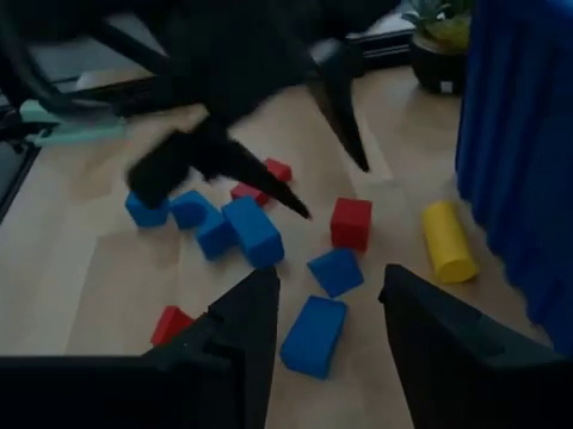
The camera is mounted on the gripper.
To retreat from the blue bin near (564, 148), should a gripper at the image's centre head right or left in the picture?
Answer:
Left
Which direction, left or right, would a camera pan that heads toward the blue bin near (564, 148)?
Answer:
Right
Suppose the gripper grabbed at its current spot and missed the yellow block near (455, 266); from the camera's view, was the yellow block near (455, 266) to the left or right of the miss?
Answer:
Right
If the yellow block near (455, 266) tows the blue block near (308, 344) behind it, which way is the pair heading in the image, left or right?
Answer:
Right
